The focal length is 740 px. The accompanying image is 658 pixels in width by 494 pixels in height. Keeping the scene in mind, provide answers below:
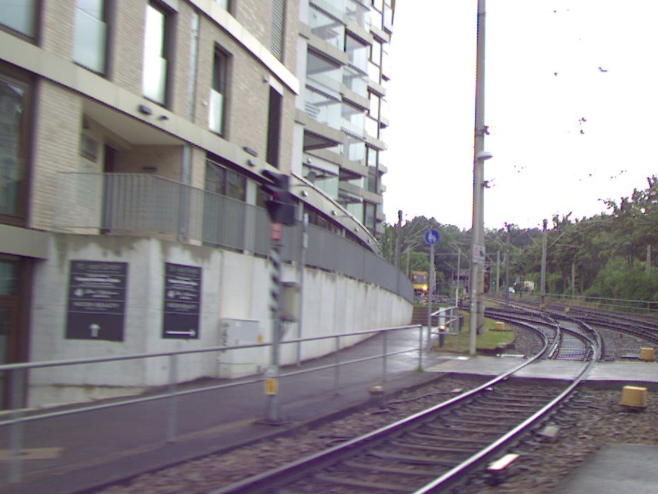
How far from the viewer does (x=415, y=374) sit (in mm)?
13931

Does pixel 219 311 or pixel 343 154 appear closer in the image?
pixel 219 311

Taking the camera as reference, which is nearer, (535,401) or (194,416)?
(194,416)

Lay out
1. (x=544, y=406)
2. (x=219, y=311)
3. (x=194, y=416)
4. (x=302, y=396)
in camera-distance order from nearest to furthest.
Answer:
1. (x=194, y=416)
2. (x=544, y=406)
3. (x=302, y=396)
4. (x=219, y=311)

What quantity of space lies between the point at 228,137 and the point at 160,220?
5846mm

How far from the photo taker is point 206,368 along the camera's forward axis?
540 inches

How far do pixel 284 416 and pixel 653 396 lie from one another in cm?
663

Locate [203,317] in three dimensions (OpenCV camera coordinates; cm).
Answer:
(-227, 126, 1367)

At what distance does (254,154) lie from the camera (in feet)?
63.2

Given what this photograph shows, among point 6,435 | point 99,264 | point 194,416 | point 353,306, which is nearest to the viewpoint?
point 6,435

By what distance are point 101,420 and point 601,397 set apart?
7.90 meters

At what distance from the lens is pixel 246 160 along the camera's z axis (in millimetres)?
18829

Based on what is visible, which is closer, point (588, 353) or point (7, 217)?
point (7, 217)

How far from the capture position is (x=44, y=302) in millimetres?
12637

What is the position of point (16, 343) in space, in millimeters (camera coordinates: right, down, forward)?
(-5008, 1514, 12338)

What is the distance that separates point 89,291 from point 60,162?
226 cm

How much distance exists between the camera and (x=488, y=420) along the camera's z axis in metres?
10.1

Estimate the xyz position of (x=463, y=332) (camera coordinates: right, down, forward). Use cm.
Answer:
(440, 268, 2378)

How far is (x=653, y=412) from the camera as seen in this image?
10518 millimetres

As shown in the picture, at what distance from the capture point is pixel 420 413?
32.6 ft

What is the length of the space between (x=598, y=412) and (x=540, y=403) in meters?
1.29

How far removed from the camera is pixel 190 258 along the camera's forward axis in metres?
13.4

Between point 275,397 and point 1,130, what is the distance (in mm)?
7746
